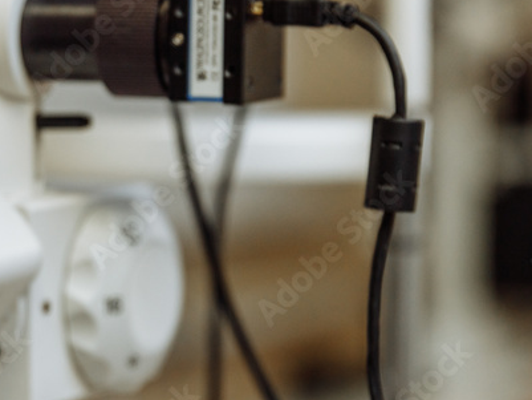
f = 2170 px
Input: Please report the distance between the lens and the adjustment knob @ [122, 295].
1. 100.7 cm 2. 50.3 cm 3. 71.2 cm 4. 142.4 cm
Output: 3. 71.2 cm
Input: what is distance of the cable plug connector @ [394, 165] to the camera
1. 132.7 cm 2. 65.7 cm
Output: 2. 65.7 cm
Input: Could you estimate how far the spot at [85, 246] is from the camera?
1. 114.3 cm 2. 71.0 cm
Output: 2. 71.0 cm
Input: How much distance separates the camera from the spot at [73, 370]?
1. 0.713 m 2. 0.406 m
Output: 1. 0.713 m
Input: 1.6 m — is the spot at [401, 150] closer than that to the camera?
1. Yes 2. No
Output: 1. Yes
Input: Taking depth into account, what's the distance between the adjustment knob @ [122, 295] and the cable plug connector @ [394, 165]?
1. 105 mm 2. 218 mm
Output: 1. 105 mm
